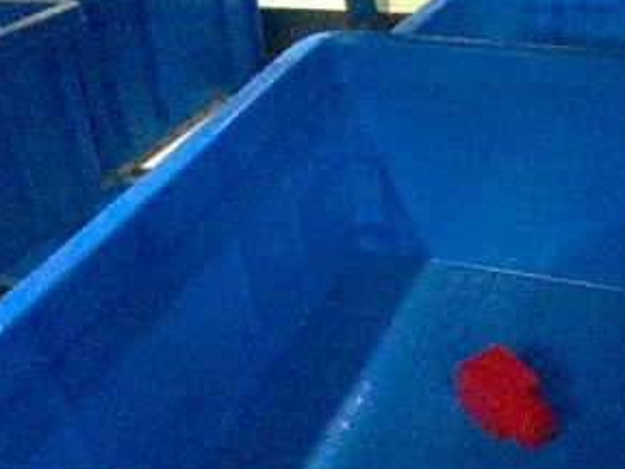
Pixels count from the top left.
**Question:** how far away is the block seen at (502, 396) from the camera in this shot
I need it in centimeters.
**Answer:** 46 cm

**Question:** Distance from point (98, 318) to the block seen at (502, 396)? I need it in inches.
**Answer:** 8 in

